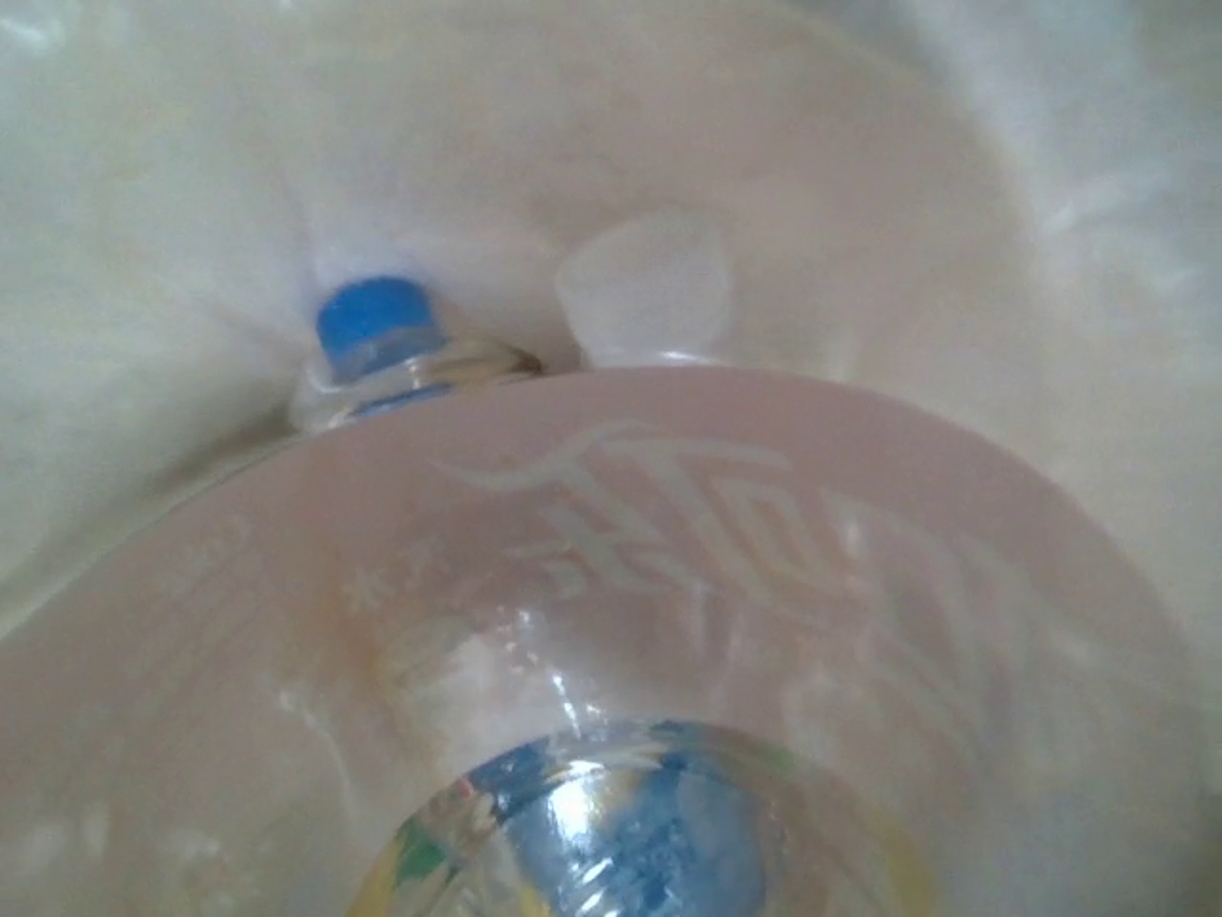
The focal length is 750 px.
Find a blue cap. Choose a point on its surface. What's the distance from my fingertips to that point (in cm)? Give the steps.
Where the fingertips would meet: pixel (631, 731), depth ≈ 9.4 cm
Blue cap: pixel (375, 306), depth ≈ 12.4 cm
Forward = object depth - fingertip depth = 12.4 - 9.4 = 3.0 cm
Right of the fingertips ≈ -4.2 cm
Down from the fingertips ≈ -6.0 cm
Straight-line distance = sqrt(forward^2 + right^2 + down^2) = sqrt(3.0^2 + (-4.2)^2 + (-6.0)^2) = 7.9 cm
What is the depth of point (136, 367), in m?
0.121
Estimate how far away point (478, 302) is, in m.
0.128
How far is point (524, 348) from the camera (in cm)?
13.3
